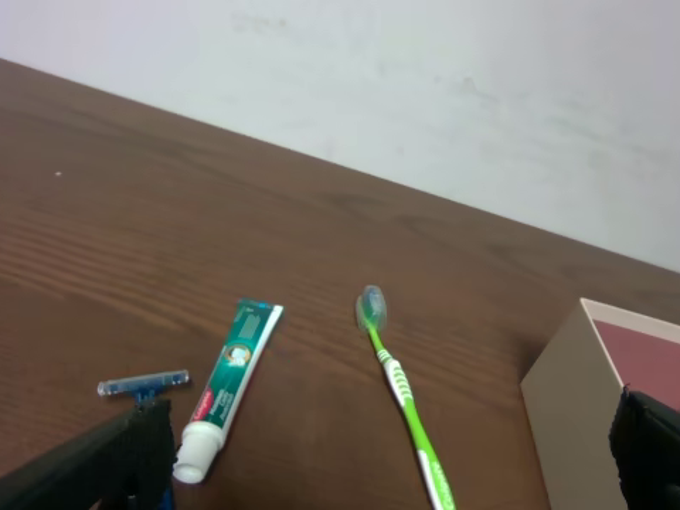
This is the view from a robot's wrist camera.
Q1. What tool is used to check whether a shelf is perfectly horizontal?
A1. A spirit level

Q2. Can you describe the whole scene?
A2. Some personal care items are laid out on a dark brown wooden surface in front of a pale wall. An open box stands at the right, and dark gripper fingers reach in from the lower corners.

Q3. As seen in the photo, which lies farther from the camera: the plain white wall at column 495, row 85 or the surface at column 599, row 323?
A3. The plain white wall at column 495, row 85

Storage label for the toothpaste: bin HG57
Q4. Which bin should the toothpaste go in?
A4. Bin HG57

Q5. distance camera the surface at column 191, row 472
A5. 22.9 cm

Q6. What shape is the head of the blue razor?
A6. It is a narrow, straight bar set across the top of the handle.

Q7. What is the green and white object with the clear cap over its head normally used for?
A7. It is a toothbrush, normally used for cleaning teeth.

